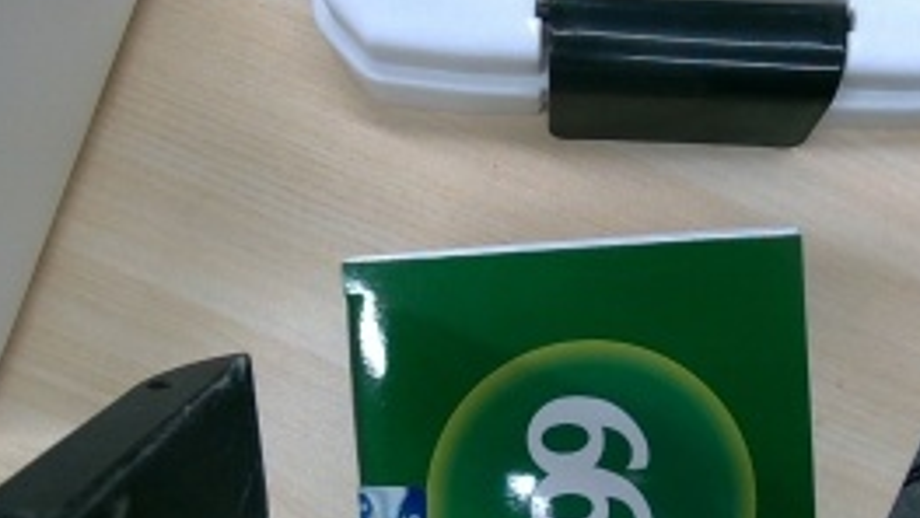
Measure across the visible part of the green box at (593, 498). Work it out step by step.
Real size: about 7.4 cm
Edges: (363, 513), (810, 484)
Apparent size = sqrt((810 - 363)^2 + (513 - 484)^2) = 448 px
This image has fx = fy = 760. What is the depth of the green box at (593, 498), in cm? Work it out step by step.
Distance = focal length * real size / apparent size = 760 * 7.4 / 448 = 12.6 cm
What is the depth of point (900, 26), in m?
0.171
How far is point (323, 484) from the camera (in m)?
0.201
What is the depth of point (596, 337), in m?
0.123
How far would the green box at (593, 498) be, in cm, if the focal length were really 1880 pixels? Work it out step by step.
Distance = focal length * real size / apparent size = 1880 * 7.4 / 448 = 31.1 cm
